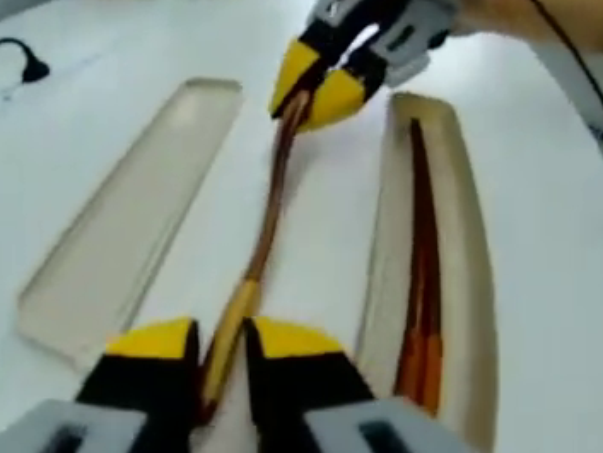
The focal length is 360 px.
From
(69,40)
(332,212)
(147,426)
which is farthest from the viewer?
(69,40)

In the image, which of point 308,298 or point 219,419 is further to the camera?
point 308,298

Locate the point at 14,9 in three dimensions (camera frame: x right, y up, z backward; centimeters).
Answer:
(-124.1, 92.8, -97.4)

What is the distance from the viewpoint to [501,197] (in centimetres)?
20.6

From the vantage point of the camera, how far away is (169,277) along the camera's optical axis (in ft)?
0.493

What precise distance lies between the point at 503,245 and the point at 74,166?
0.263 meters

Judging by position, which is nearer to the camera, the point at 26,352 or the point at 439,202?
the point at 26,352

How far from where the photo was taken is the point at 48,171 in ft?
0.619

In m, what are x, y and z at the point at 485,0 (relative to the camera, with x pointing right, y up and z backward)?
(0.151, 0.155, -0.205)

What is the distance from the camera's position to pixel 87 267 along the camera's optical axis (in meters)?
0.146

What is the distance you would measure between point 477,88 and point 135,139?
32.8 cm

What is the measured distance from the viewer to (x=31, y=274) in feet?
0.439

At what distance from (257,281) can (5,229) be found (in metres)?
0.146

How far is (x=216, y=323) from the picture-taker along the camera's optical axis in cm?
13.8

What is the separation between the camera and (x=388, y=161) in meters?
0.220

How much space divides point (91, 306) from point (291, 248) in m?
0.095

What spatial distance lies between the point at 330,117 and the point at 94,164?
0.491 ft

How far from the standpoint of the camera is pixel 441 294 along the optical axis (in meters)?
0.153

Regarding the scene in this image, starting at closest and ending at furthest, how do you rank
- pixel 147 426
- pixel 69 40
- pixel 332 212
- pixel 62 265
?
pixel 147 426 < pixel 62 265 < pixel 332 212 < pixel 69 40

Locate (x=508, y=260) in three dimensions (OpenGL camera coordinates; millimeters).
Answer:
(113, -23, -171)

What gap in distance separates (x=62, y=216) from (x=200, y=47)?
271 millimetres

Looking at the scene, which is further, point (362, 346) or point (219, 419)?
point (362, 346)

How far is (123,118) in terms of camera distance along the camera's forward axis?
0.237 meters
